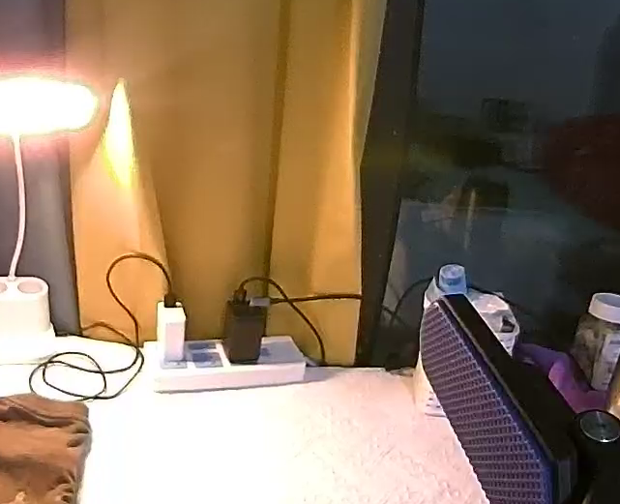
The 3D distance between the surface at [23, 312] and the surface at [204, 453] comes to 294 millimeters.
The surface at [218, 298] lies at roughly 728 millimeters from the camera.
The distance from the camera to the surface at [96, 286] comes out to 723 millimeters.
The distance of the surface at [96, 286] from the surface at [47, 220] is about 110 millimeters.
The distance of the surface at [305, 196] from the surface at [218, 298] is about 174 millimeters.
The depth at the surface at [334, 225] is 641 millimeters.
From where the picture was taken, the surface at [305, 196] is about 656 millimeters away.
